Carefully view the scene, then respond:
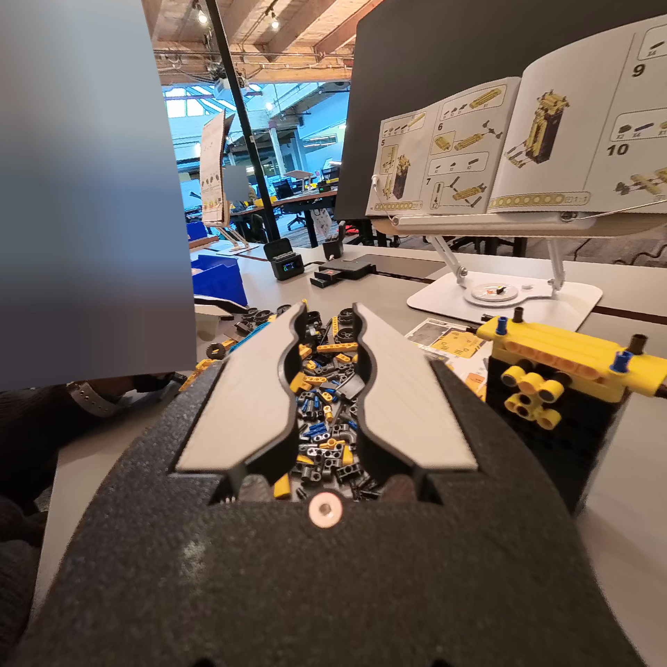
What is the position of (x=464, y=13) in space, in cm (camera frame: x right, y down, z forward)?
(14.3, -34.9, 30.6)

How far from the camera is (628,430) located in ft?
0.706

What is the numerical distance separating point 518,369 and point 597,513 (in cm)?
12.4

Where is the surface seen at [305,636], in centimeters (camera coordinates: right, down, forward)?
(-0.4, 4.2, 3.9)

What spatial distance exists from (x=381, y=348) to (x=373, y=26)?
53.9 centimetres

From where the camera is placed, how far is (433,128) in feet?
1.118

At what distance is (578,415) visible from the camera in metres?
0.135

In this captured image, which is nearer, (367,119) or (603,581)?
(603,581)

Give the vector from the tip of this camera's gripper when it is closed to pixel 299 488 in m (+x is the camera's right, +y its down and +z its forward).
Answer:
(-0.027, 0.138, 0.070)

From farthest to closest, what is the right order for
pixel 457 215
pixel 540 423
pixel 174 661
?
pixel 457 215, pixel 540 423, pixel 174 661

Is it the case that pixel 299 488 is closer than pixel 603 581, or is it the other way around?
pixel 603 581

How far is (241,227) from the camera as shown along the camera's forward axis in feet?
15.654

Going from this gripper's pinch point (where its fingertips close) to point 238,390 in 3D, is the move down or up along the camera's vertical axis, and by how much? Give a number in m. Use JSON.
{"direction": "down", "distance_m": 0.031}

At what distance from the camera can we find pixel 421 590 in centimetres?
4.3

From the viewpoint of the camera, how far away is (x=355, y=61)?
0.435 m

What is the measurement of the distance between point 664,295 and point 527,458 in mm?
473

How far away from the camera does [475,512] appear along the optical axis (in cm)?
5.6

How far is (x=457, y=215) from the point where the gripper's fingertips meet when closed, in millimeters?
256

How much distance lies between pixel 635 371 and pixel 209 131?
1.662 metres

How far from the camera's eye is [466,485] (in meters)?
0.060

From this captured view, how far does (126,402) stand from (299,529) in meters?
0.442

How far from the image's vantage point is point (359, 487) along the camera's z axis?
0.215 meters

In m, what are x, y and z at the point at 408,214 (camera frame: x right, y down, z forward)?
(0.101, -0.161, 0.377)

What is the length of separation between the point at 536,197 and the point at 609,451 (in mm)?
218

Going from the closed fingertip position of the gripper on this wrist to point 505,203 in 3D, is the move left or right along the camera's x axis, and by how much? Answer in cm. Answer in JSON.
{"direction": "right", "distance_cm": 17.0}

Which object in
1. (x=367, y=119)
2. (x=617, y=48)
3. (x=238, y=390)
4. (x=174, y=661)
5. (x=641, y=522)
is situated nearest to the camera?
(x=174, y=661)

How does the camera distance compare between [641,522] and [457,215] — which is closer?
[641,522]
